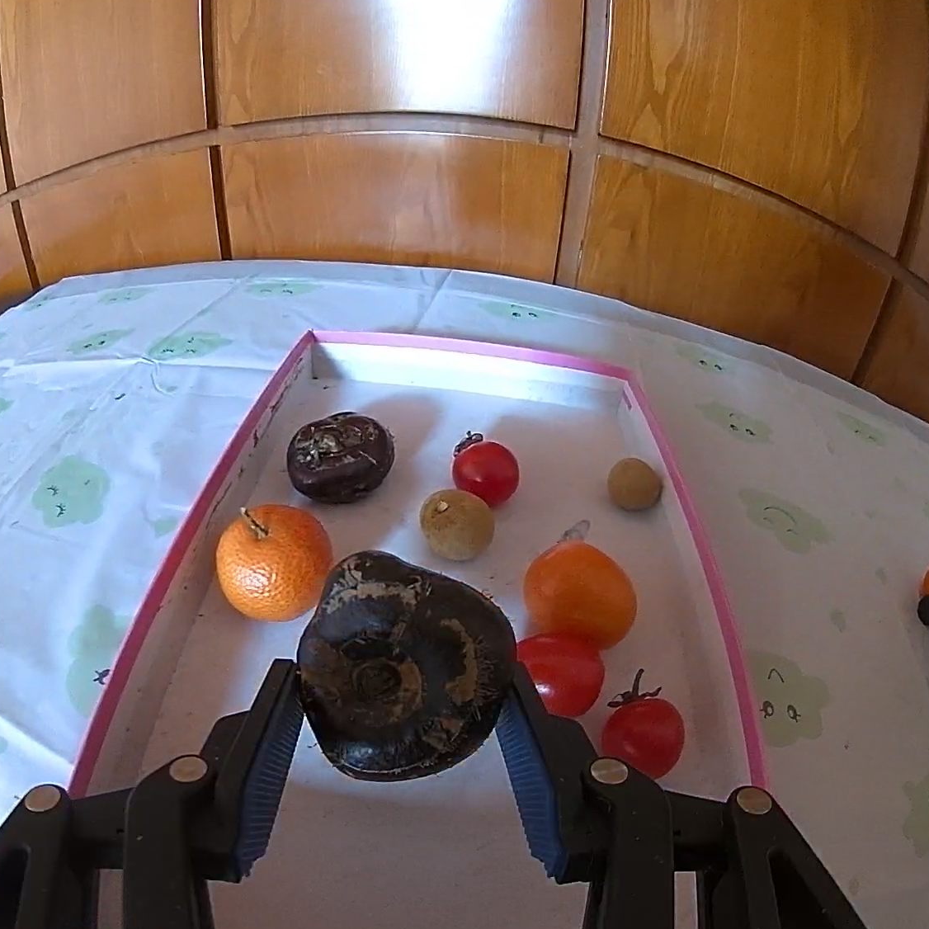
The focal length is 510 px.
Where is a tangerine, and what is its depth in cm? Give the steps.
Pixel: (275, 574)
Edge pixels: (248, 618), (294, 507)
Size in the image = √((294 - 248)² + (618 - 507)²) = 120 px
Real size ≈ 3.9 cm
Depth = focal length × real size / size in the image = 510 × 3.9 / 120 = 16.6 cm
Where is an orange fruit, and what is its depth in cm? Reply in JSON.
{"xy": [580, 595], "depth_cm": 15.2}
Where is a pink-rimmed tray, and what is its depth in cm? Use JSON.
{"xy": [699, 544], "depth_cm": 17.1}
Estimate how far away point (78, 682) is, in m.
0.156
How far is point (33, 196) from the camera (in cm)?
46.3
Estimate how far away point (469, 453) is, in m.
0.206
